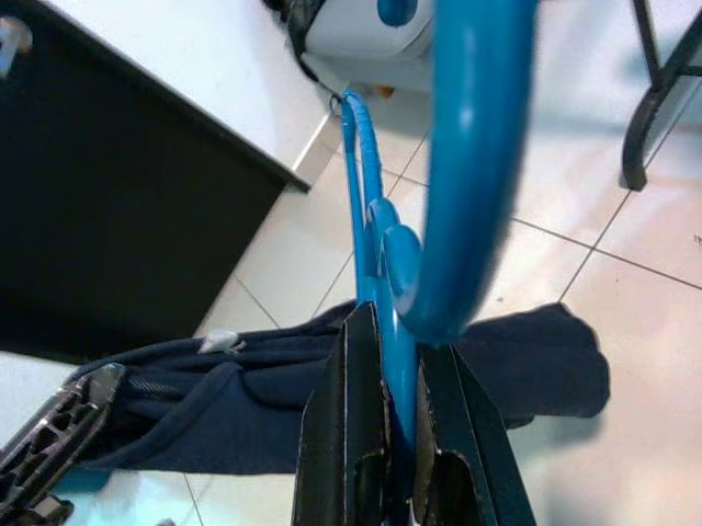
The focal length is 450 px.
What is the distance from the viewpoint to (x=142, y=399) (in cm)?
23.2

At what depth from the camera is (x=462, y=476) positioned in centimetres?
6.5

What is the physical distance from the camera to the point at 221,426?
23.9 cm

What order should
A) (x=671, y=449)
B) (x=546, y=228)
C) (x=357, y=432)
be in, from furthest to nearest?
(x=546, y=228) > (x=671, y=449) > (x=357, y=432)

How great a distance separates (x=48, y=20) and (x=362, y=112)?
1131 millimetres

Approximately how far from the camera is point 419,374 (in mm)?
77

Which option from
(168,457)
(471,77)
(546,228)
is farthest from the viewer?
(546,228)

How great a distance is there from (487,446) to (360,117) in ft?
0.375

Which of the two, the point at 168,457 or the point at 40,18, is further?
the point at 40,18

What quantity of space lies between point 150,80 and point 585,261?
105.9 cm

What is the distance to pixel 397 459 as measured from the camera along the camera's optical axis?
0.074 metres

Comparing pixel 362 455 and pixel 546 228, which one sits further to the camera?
pixel 546 228

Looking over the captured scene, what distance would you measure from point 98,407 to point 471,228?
0.229 meters

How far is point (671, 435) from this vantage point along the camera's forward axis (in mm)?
665

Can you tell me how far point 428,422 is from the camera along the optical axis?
2.75 inches

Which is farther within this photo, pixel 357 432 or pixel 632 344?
pixel 632 344

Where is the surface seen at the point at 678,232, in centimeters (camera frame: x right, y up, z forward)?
(55.5, 4.5, 75.3)

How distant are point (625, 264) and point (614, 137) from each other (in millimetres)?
261

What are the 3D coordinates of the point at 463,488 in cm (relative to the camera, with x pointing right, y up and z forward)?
(1.7, -3.3, 6.5)

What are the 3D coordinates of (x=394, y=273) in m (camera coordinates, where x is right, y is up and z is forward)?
(0.007, -0.002, 0.068)

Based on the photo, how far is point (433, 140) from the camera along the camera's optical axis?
1.92 inches

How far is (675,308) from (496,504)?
825mm

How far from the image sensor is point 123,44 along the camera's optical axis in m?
1.059
